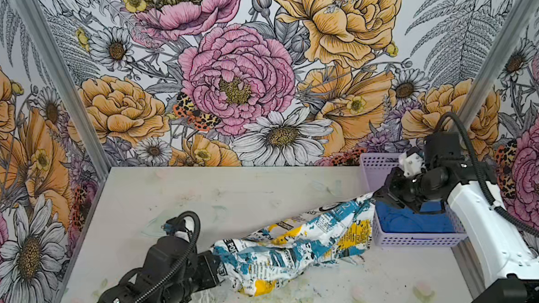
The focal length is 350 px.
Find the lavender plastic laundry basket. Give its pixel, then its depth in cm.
(378, 167), 120.7 cm
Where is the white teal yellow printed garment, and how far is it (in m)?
(258, 262), 0.768 m
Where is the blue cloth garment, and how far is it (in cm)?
(397, 218), 105.4 cm
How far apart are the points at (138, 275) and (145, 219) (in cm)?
59.5
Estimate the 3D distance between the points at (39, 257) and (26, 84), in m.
0.436
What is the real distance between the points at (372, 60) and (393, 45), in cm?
6.1
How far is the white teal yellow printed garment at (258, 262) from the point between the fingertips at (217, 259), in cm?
9.2
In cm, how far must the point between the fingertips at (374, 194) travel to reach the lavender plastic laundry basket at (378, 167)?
39.5
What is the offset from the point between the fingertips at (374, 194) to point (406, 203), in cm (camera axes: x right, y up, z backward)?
3.8, -2.2, 9.5
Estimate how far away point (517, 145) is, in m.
0.901
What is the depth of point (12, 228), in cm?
81.1
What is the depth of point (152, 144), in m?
1.199
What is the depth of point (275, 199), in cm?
115.7
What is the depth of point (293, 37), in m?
0.922
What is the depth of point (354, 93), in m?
1.046
